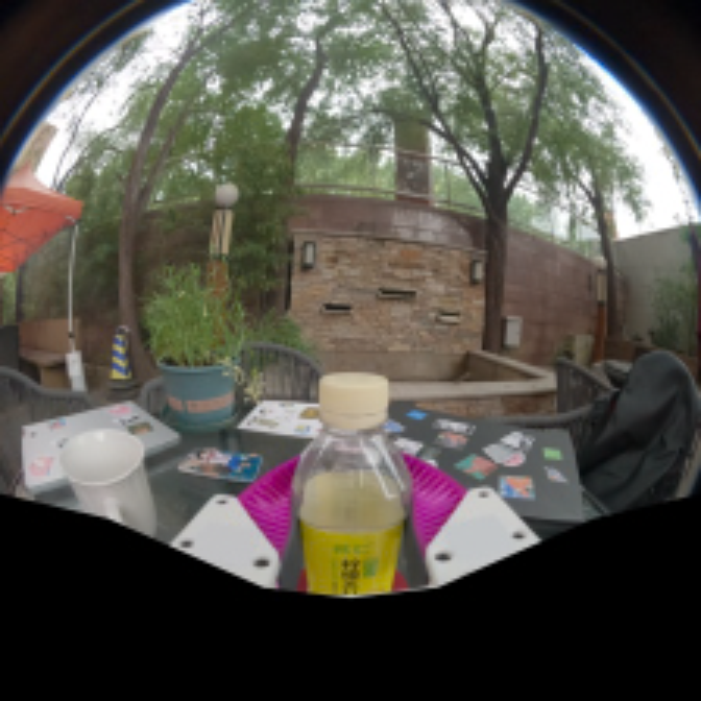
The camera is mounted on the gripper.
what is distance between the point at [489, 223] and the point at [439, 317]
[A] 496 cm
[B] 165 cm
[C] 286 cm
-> B
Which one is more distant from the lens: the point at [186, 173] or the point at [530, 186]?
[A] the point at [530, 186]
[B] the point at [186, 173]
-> A
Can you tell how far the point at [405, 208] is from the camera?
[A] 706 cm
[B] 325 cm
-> B
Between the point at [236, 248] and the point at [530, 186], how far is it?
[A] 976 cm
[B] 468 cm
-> B
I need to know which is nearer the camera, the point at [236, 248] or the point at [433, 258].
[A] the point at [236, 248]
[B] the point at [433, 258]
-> A
